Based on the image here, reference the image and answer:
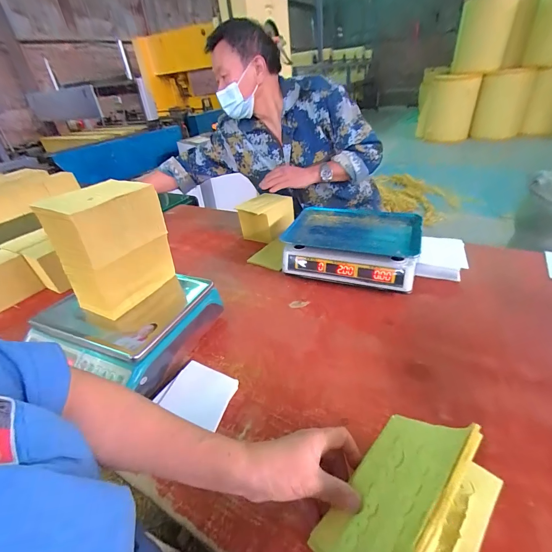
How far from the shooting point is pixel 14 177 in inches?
62.66

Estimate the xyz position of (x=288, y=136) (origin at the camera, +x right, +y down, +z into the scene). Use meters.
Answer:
(0.041, -0.454, 0.978)

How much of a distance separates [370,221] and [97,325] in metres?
0.689

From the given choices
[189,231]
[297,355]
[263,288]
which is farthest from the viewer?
[189,231]

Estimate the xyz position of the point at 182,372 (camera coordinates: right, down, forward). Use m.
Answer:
(-0.169, 0.173, 0.541)

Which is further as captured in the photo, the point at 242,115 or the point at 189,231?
the point at 189,231

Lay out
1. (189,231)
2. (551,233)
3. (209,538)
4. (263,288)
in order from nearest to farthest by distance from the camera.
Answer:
(209,538), (263,288), (189,231), (551,233)

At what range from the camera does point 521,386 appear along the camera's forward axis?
1.564 feet

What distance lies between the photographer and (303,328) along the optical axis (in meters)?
0.628

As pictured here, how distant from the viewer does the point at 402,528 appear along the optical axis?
260mm

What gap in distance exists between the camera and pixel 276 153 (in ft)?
3.328

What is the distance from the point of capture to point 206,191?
1.704m

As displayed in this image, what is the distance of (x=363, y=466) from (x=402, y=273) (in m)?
0.439

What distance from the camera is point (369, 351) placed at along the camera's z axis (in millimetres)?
565

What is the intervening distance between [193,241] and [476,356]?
831 mm

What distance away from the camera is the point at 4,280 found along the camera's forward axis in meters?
0.817

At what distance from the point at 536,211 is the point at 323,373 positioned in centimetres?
207.1

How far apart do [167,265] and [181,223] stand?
534mm

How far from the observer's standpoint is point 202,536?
14.21 inches

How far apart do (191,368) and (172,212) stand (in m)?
0.879

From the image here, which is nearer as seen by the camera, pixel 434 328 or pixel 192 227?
pixel 434 328

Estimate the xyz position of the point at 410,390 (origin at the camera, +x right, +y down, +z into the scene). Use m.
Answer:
(0.225, 0.191, 0.499)

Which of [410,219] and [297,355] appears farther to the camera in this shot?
[410,219]
